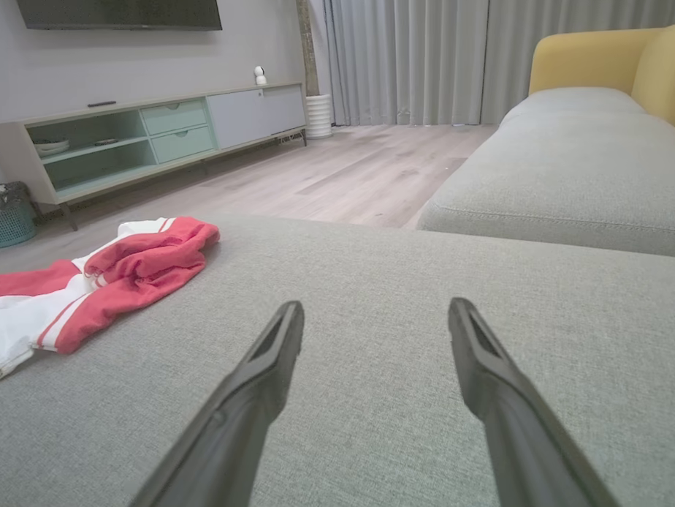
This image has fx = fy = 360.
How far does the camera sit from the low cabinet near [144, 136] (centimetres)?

about 207.2 centimetres

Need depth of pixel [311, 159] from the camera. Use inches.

about 106.2 inches

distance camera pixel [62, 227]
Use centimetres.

about 190.5 centimetres

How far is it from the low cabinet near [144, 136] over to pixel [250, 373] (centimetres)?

about 232.7 centimetres

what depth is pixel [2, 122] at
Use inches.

about 65.2 inches

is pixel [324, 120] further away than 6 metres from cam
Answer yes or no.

no

